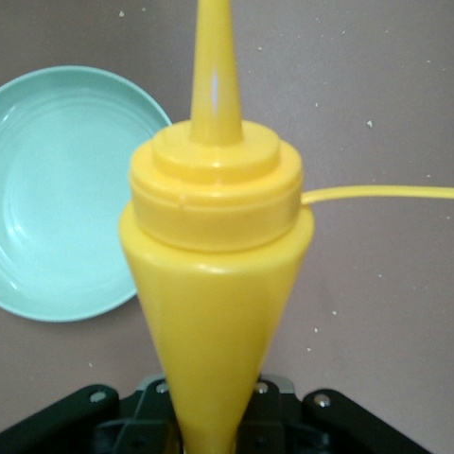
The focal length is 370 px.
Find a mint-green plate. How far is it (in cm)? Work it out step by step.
Position in the image: (38, 156)
Endpoints: (21, 315), (72, 66)
Apparent size = sqrt((72 - 21)**2 + (315 - 66)**2) = 254 px
Actual size ~ 19.8 cm
Depth = focal length * actual size / apparent size = 370 * 19.8 / 254 = 28.8 cm
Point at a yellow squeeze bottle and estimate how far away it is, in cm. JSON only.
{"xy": [217, 219], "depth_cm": 6.3}
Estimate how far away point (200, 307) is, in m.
0.067
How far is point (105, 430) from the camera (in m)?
0.104
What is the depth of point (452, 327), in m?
0.283
